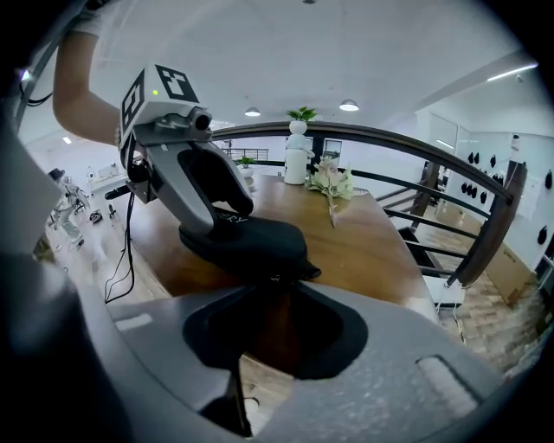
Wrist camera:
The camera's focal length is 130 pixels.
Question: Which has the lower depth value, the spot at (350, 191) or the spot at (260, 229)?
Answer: the spot at (260, 229)

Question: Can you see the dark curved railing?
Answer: yes

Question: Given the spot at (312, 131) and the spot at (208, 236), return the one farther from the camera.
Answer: the spot at (312, 131)

